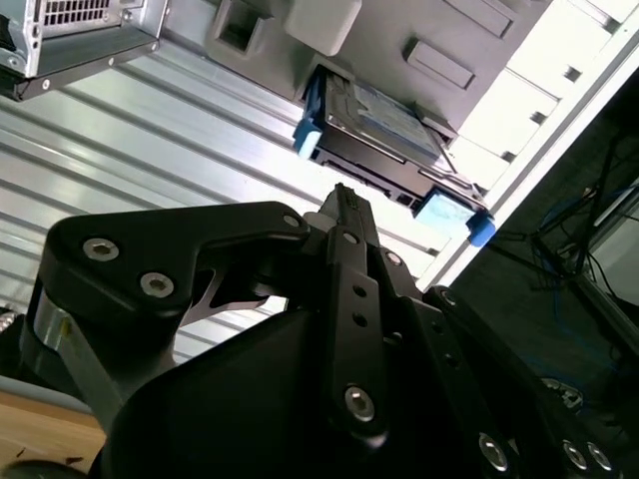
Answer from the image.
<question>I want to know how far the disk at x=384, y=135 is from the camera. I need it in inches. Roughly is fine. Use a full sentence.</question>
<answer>Relative to the camera, the disk at x=384, y=135 sits at a depth of 9 inches.</answer>
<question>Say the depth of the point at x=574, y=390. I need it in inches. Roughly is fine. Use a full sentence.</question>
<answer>The point at x=574, y=390 lies at roughly 68 inches from the camera.</answer>
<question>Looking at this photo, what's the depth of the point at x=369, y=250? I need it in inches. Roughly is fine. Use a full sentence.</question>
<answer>The picture puts the point at x=369, y=250 at a depth of 5 inches.</answer>
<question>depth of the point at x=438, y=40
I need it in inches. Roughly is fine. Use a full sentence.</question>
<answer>From where the picture was taken, the point at x=438, y=40 is about 12 inches away.</answer>
